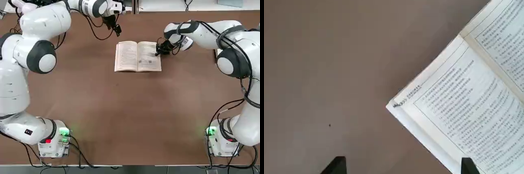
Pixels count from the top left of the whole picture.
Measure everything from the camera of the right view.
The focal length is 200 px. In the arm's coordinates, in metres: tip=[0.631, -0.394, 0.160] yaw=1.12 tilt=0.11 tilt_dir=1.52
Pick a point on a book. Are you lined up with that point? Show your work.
Book: at (490, 104)
Where the gripper would land: (401, 119)
Gap right in the picture: about 0.131 m
Gap up in the picture: about 0.028 m
Picture right, in the arm's axes = (cos(yaw), sin(yaw)) = (cos(1.12), sin(1.12)) = (0.436, 0.900)
Picture up, in the arm's axes = (-sin(yaw), cos(yaw)) = (-0.900, 0.436)
Move = gap right * picture right + gap up * picture up = 0.131 * (0.436, 0.900) + 0.028 * (-0.900, 0.436) = (0.032, 0.130) m
Target = tip + move = (0.631, -0.394) + (0.032, 0.130) = (0.663, -0.264) m
Length of the move = sqrt(0.032^2 + 0.130^2) = 0.134 m
Lined up (within 0.02 m)? 0.134 >= 0.02, so no
